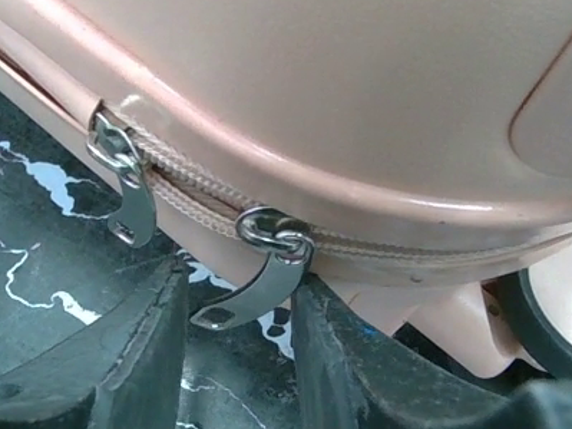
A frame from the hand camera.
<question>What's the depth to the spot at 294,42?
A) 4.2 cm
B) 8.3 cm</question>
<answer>B) 8.3 cm</answer>
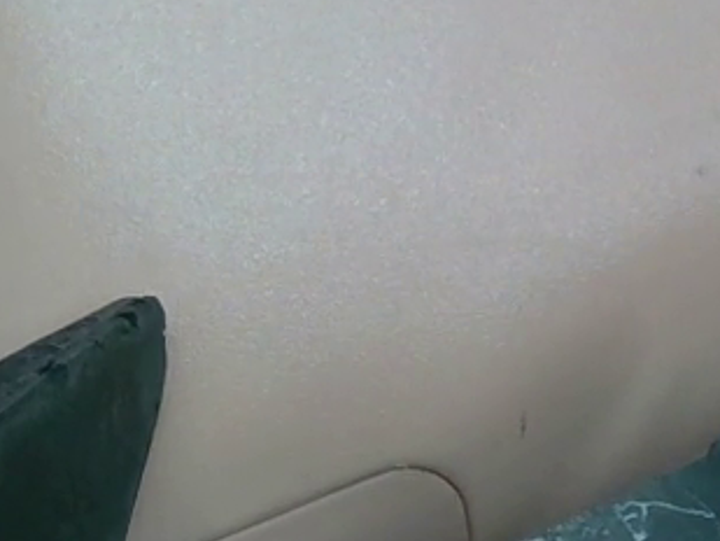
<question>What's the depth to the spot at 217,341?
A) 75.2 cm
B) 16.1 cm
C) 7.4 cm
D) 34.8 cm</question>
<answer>B) 16.1 cm</answer>
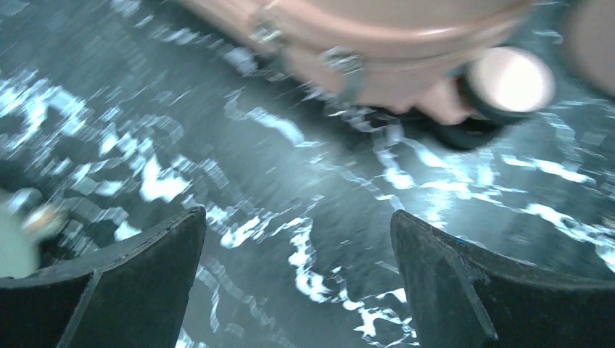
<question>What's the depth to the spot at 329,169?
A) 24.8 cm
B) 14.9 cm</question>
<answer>A) 24.8 cm</answer>
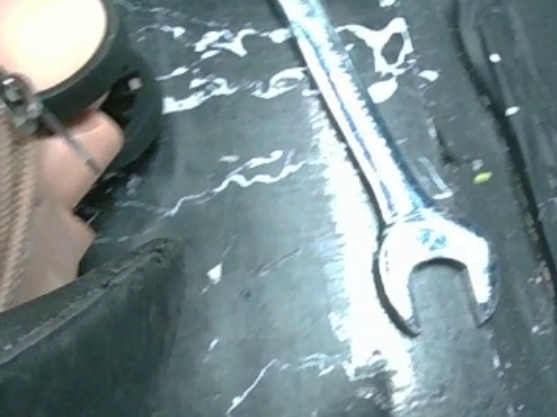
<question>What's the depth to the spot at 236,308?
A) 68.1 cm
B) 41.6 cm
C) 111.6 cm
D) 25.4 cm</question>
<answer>D) 25.4 cm</answer>
